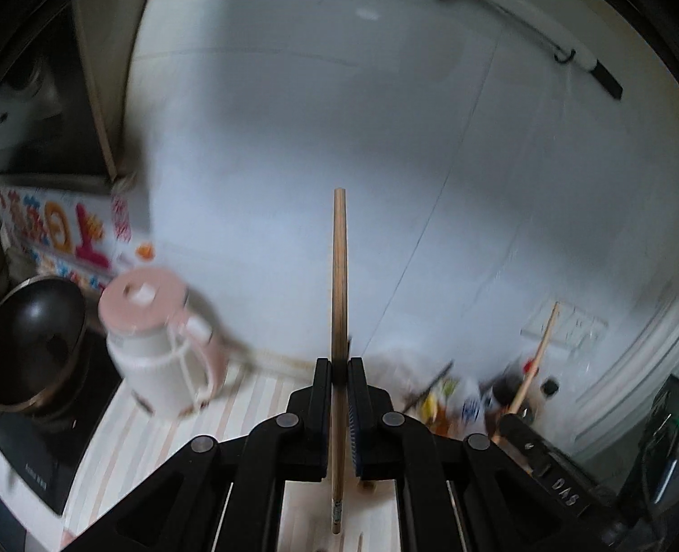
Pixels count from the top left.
The straight-line distance between pixel 286,115 and the wooden chopstick @ 339,303 is 23.9 centimeters.
Pixel 330,189 and pixel 529,347 sit about 46.2 centimeters from each other.
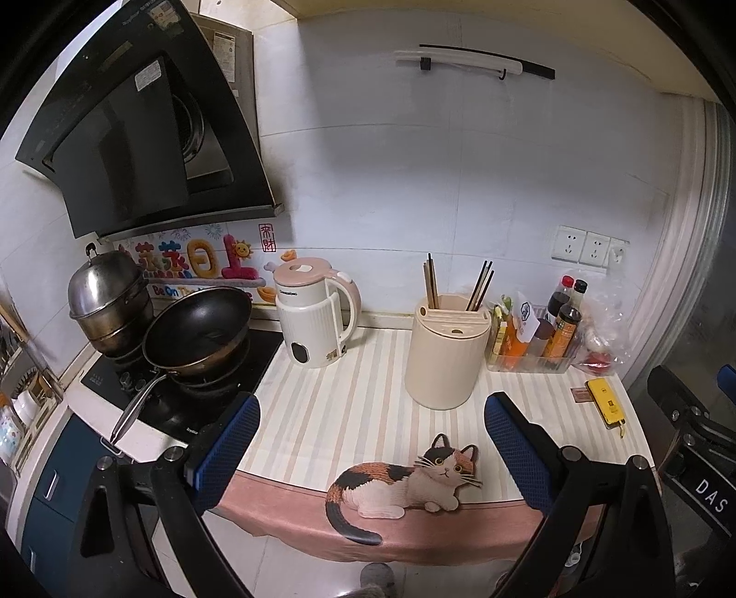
The straight-line distance between pixel 346,336 and the black pan @ 197,329 is 42.8 centimeters.
The cream utensil holder @ 445,355 and pixel 555,410 sit about 33.6 centimeters from each other.
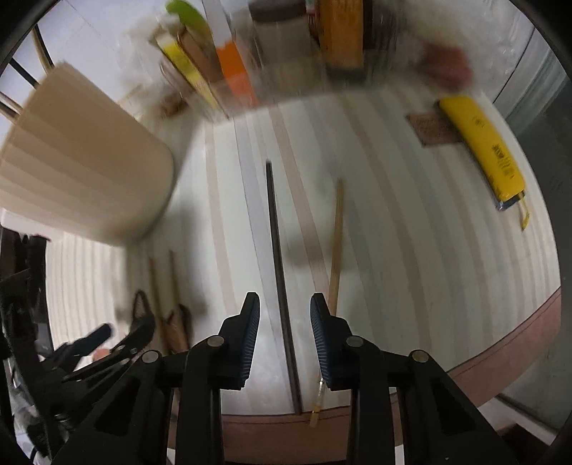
The straight-line distance between the dark chopstick @ 272,222 and the light chopstick @ 336,243 is 6.3 centimeters.
Pixel 443,189 and pixel 341,121 sit about 13.6 centimeters from each other.
